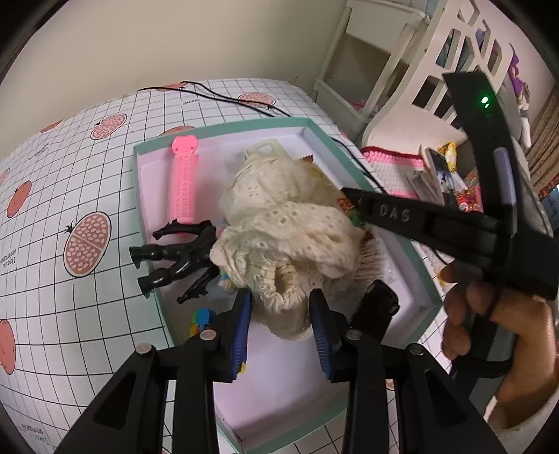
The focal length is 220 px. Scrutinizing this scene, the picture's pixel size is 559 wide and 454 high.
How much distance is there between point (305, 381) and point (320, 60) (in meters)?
0.63

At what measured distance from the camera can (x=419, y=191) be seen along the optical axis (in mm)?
318

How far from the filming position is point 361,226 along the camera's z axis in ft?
0.53

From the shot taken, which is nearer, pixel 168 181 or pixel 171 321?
pixel 171 321

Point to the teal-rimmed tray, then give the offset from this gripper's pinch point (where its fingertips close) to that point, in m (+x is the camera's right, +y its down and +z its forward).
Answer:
(224, 126), offset (-0.063, -0.167, 0.089)

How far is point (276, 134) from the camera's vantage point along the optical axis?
0.868ft

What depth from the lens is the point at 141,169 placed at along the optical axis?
0.632 feet

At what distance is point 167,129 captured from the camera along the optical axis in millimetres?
238

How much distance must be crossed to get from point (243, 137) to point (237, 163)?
1.80 inches

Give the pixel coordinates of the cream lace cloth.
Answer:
(290, 231)

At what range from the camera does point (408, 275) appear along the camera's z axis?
20.6 cm

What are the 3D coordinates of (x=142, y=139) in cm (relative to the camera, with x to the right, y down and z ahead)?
(-18.2, -13.4, 22.0)

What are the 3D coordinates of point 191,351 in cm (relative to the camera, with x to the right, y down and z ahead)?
(-3.1, 4.0, 6.5)

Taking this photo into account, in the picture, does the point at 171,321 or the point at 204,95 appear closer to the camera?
the point at 171,321

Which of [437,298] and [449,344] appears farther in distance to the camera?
[437,298]

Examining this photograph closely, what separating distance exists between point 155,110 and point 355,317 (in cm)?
38.6

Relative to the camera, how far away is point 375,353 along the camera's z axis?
0.06 m

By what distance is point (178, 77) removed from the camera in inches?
12.85

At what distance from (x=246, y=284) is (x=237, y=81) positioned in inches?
16.75
